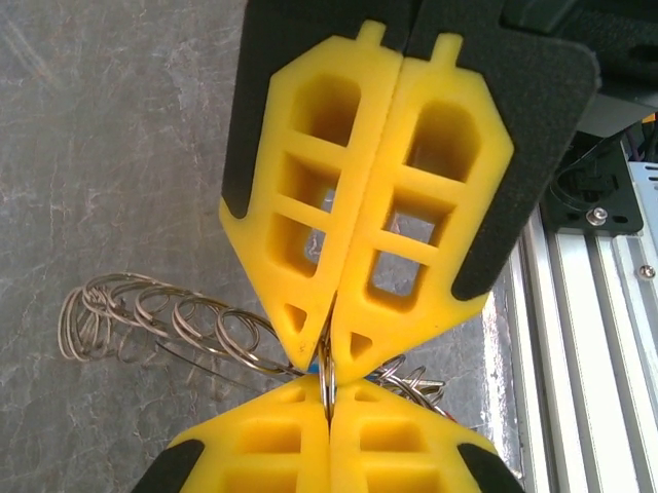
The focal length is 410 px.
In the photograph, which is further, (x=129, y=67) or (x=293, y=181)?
(x=129, y=67)

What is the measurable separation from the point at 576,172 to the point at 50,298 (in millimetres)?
409

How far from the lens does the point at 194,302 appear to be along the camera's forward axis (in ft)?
0.938

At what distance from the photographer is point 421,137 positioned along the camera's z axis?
69 mm

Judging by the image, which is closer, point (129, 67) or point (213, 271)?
point (213, 271)

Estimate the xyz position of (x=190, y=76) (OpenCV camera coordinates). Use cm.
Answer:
(-13.2, -16.9, 39.7)

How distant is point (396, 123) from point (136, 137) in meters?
0.360

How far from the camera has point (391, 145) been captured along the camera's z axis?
0.064 m

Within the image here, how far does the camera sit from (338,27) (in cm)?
6.2

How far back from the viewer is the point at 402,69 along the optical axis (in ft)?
0.197

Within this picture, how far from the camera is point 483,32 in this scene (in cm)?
5.6

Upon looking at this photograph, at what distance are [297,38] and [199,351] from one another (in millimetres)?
249

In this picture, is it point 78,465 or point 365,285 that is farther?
point 78,465

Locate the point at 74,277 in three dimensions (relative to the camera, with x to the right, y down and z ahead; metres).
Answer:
(-0.188, 0.023, 0.303)

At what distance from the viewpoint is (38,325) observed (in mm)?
287

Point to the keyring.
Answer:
(327, 378)

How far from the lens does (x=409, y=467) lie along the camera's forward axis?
0.059 m

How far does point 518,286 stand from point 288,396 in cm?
25.6
